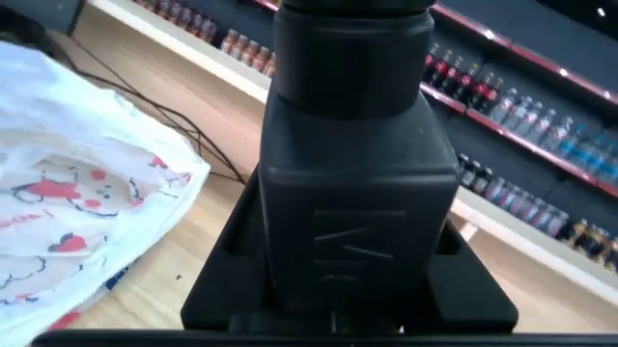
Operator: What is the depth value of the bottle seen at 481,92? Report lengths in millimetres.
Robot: 1985
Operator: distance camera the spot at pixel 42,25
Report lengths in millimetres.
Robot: 497
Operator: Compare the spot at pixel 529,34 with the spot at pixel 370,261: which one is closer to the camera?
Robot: spot at pixel 370,261
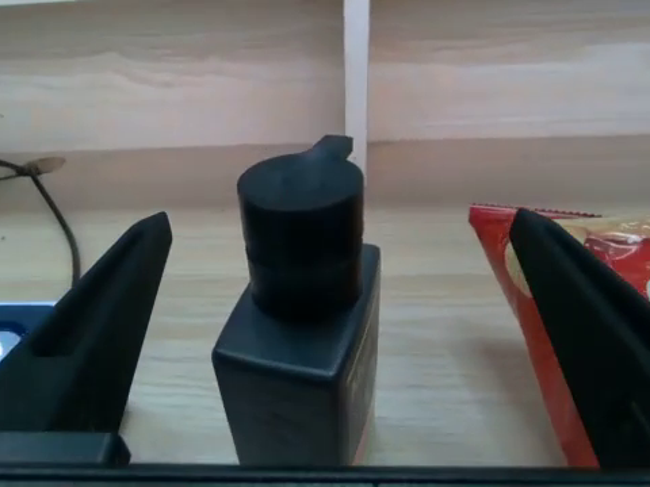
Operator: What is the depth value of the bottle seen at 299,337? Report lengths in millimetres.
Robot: 114
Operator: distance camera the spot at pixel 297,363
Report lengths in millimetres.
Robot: 109
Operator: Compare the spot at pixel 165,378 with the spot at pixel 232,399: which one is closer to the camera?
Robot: spot at pixel 232,399
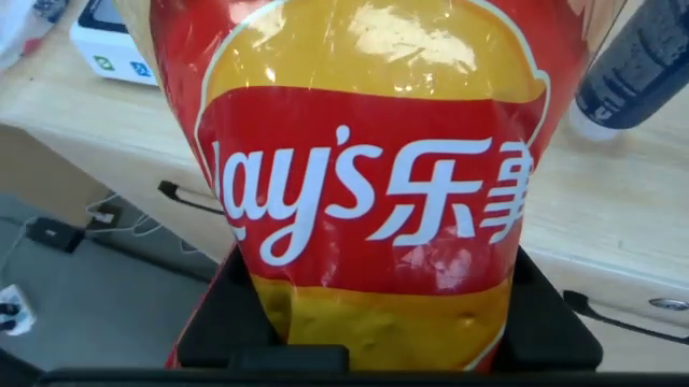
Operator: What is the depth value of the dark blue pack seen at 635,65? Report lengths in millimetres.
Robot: 252
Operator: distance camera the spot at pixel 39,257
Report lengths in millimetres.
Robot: 1479
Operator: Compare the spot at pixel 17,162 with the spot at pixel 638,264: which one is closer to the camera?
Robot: spot at pixel 638,264
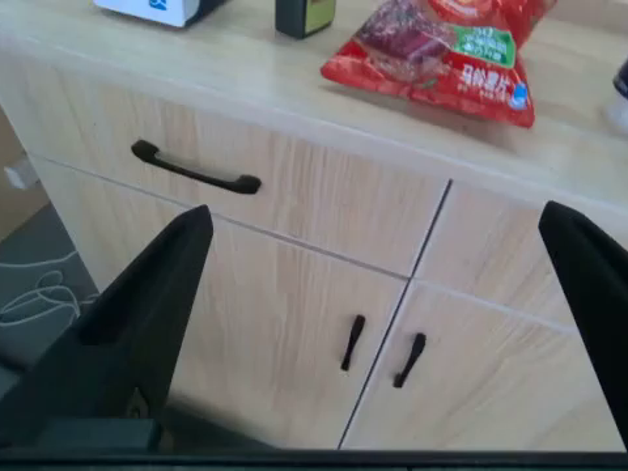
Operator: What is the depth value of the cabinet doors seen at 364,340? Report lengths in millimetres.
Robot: 583
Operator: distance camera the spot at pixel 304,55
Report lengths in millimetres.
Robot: 407
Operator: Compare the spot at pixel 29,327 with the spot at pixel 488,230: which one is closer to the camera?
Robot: spot at pixel 488,230
